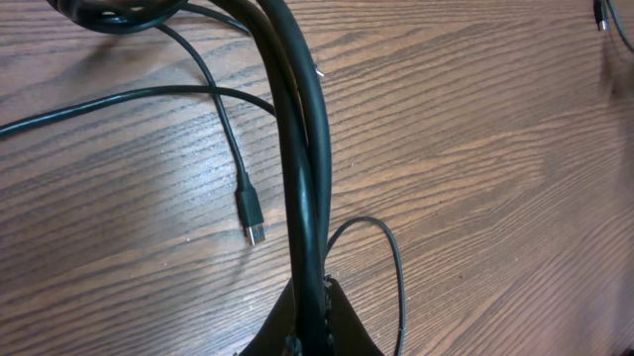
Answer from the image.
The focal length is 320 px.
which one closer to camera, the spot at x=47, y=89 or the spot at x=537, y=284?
the spot at x=47, y=89
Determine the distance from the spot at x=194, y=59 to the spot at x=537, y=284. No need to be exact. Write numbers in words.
forty-two centimetres
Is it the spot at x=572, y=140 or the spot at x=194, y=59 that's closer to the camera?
the spot at x=194, y=59
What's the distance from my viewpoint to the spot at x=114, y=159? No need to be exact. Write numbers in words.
nineteen centimetres
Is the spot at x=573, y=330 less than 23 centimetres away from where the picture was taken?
no
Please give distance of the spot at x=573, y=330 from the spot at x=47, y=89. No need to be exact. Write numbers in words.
fifty-eight centimetres
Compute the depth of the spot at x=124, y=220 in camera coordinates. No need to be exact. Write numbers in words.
nineteen centimetres
